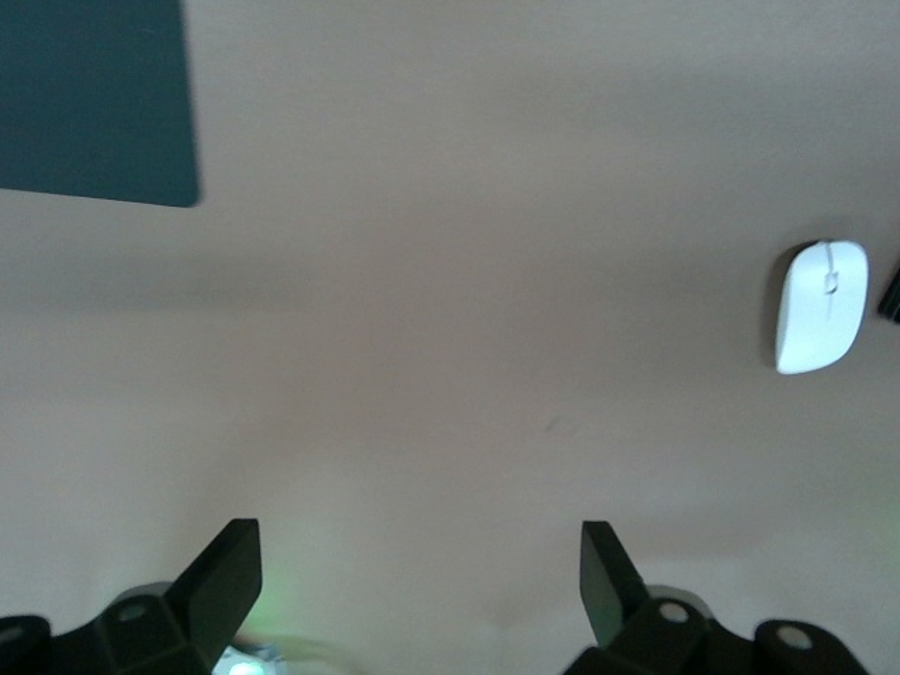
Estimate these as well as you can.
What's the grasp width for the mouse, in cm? 6.4
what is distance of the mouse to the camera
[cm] 40.2
